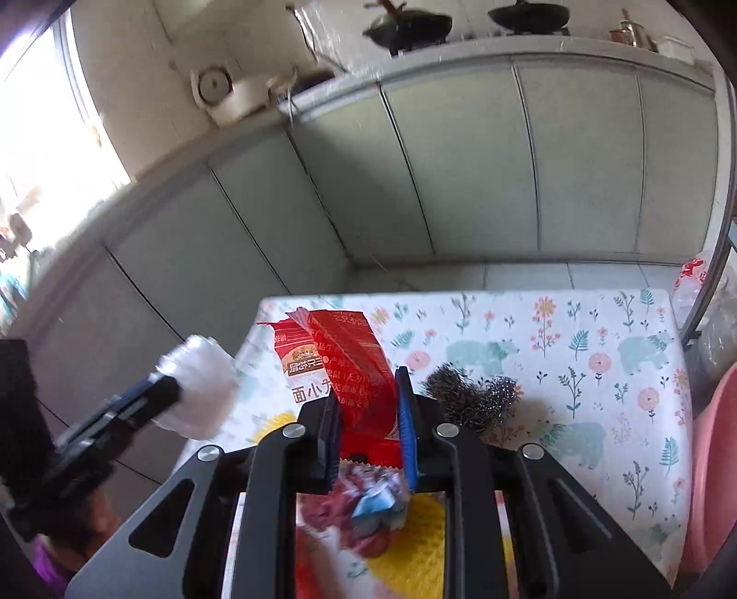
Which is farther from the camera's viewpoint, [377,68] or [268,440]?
[377,68]

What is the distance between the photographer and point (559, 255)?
834 mm

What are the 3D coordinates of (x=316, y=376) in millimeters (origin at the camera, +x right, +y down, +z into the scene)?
(-27, 36, 138)

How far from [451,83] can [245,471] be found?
869 mm

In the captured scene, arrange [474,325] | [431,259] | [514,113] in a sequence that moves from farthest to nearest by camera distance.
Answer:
[431,259]
[514,113]
[474,325]

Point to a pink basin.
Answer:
[710,460]

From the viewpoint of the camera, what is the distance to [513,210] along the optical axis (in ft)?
2.62

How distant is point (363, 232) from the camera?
109.7 centimetres

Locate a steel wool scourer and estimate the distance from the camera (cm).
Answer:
(470, 399), 18.2 cm

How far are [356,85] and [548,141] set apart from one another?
22.77 inches

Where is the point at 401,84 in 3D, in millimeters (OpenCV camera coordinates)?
(89, -626, 625)

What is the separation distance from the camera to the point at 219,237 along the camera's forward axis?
2.182ft

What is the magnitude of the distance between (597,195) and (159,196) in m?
1.21

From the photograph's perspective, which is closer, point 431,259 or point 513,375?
point 513,375

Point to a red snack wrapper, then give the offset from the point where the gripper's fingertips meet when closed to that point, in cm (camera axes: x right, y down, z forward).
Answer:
[354, 364], offset (-0.7, -1.3, -2.0)

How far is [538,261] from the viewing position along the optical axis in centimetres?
88.9

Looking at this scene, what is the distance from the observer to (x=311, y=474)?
70 millimetres

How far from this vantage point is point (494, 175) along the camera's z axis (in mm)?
742

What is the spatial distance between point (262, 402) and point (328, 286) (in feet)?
2.74

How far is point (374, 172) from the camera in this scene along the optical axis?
881mm
